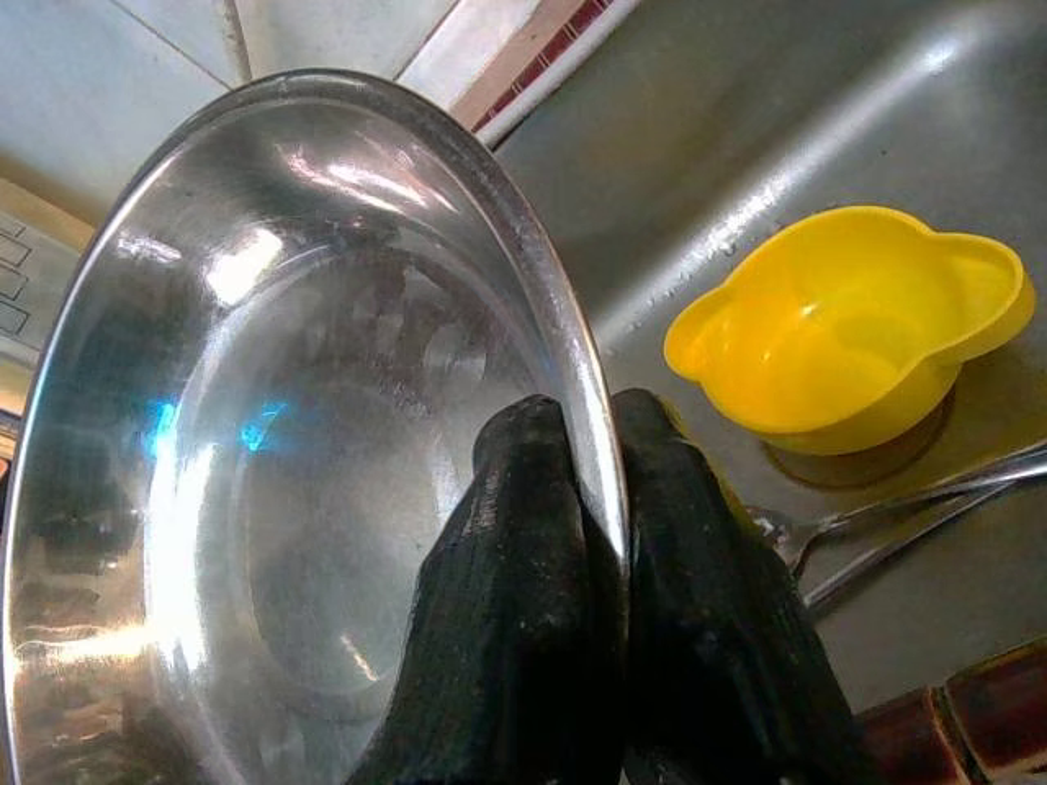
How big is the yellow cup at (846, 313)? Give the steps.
True span ≈ 10.1 cm
Endpoints: (777, 233), (932, 413)
Span in pixels = √((932 - 777)² + (413 - 233)²) = 238 px
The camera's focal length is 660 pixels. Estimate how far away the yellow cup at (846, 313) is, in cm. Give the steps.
Depth = focal length × true span / span in pixels = 660 × 10.1 / 238 = 28.0 cm
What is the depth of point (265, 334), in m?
0.178
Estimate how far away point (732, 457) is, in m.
0.328
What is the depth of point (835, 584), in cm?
26.8
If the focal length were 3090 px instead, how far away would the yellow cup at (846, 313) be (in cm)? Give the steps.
Depth = focal length × true span / span in pixels = 3090 × 10.1 / 238 = 131.1 cm
